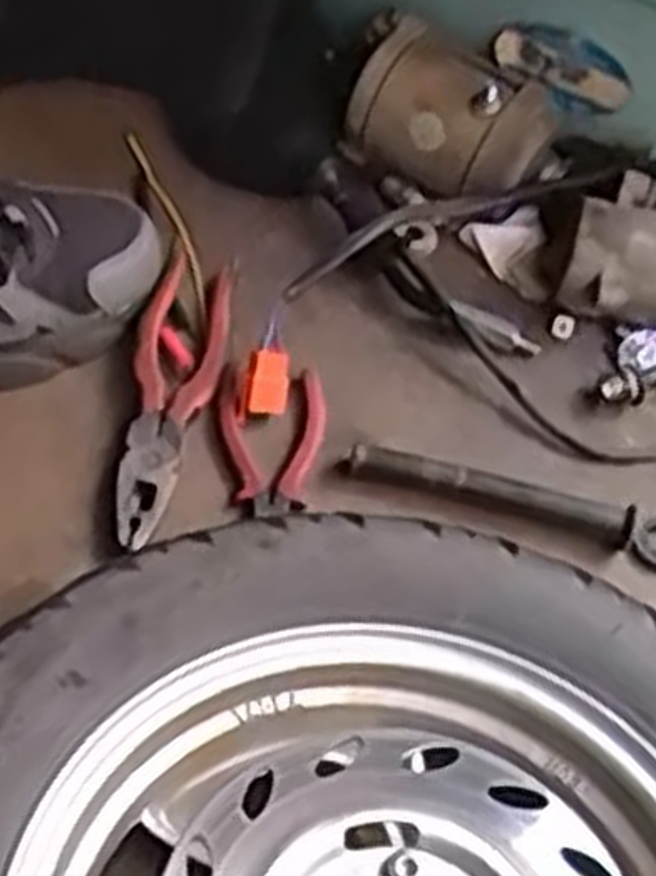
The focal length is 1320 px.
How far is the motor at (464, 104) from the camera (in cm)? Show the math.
Edge pixels: (358, 75), (542, 162)
Physical span: about 11.5 cm
Span in pixels = sqrt((542 - 358)^2 + (162 - 75)^2) = 204 px
Distance from the camera = focal length * physical span / span in pixels = 1320 * 11.5 / 204 = 74.4 cm
